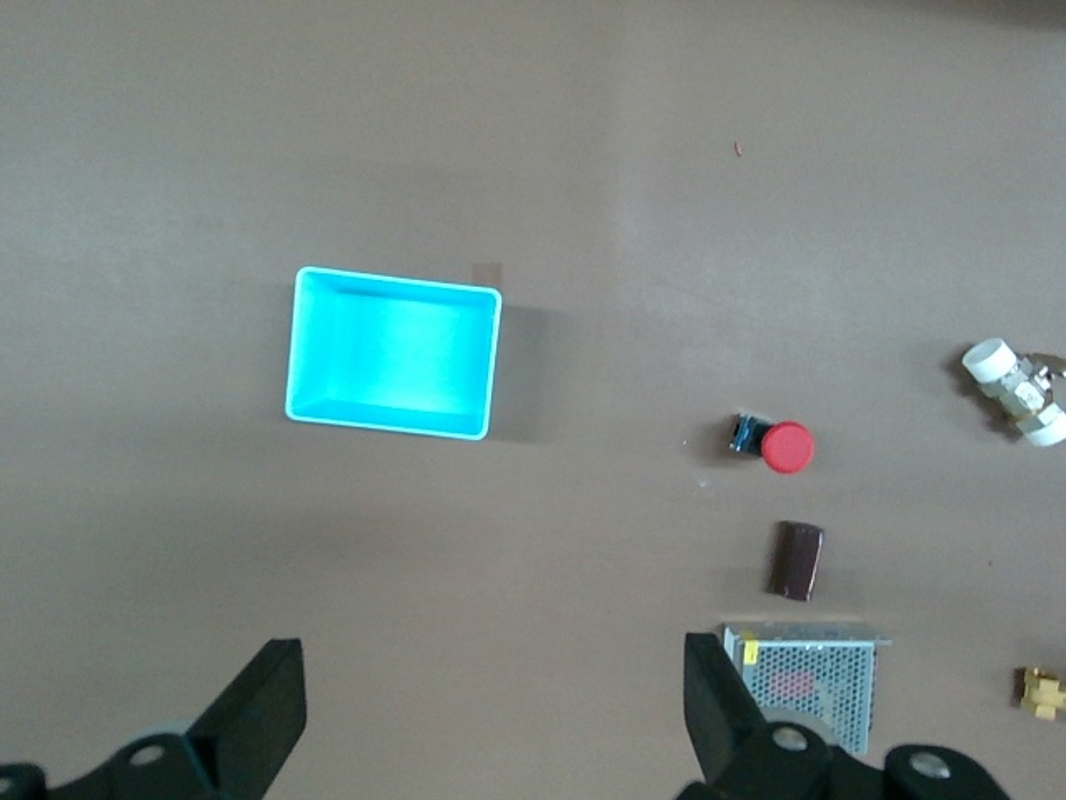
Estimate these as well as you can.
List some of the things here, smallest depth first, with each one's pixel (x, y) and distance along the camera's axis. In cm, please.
red emergency stop button: [788, 447]; 47.3 cm
metal valve: [1023, 385]; 51.3 cm
blue plastic tray: [370, 350]; 52.7 cm

